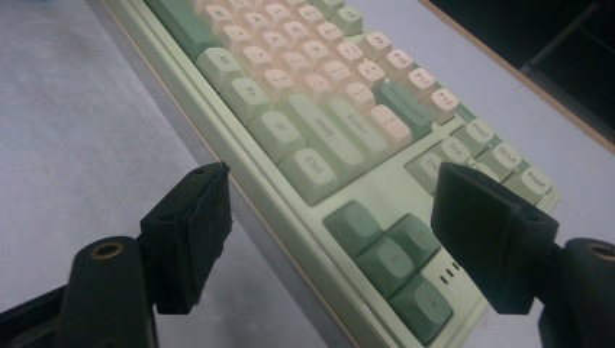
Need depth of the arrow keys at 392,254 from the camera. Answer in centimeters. 11.8 centimeters.
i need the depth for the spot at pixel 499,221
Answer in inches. 2.9 inches.
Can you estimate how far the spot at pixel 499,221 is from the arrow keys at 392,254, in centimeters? 5.1 centimeters.
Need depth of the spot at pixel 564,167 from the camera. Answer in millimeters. 269 millimeters.
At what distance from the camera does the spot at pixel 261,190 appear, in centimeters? 12.9 centimeters.
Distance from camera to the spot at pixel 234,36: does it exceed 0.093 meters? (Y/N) Y.
